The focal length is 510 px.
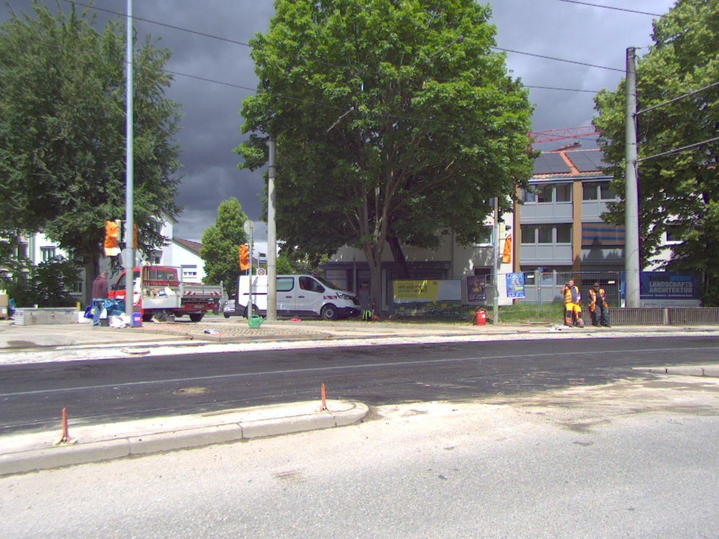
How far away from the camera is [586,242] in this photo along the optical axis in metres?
33.7

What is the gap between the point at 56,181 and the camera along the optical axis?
1163 inches

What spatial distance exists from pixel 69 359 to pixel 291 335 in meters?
5.49

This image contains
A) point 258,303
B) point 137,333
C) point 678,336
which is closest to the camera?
point 137,333

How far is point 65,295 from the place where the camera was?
36.2m

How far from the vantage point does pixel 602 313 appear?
18231 millimetres

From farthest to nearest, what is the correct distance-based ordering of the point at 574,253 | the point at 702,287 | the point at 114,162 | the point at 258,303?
1. the point at 114,162
2. the point at 574,253
3. the point at 702,287
4. the point at 258,303

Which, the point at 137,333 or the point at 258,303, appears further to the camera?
the point at 258,303

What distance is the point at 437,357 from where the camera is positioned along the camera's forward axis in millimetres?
9825

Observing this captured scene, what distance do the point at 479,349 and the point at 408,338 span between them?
2.38 m

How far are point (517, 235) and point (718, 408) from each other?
2890 centimetres

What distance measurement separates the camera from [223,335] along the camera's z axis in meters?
12.2

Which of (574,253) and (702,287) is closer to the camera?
(702,287)

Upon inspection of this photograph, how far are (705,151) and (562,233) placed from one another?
12.9 meters

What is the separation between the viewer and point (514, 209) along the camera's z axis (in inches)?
1359

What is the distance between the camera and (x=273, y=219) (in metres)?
19.3

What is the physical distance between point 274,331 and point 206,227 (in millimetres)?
39759

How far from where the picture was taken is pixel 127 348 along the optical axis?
31.8ft

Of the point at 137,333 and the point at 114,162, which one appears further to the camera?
the point at 114,162

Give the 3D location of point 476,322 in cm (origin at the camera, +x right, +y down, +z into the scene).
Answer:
(367, 162, 1658)

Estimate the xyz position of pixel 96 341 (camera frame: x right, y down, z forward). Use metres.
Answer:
(-5.93, 1.57, 10.93)

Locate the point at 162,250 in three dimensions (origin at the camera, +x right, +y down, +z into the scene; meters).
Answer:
(-19.31, -1.81, 48.20)

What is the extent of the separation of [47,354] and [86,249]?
27.8 meters
